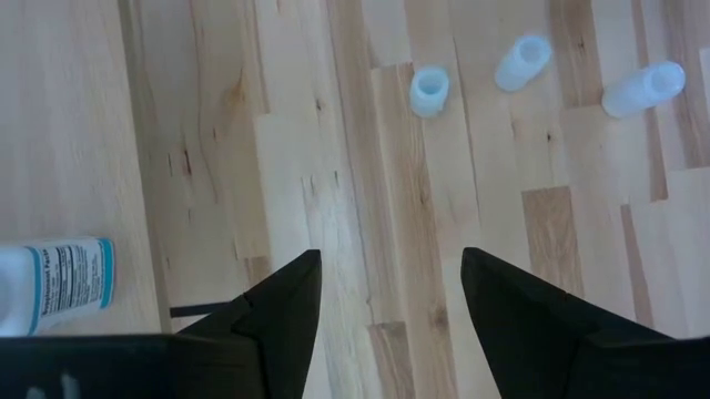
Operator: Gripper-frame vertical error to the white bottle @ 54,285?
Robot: down by 0.057 m
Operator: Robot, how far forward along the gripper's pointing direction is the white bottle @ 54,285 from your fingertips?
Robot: 0.076 m
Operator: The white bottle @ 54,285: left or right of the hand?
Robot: left
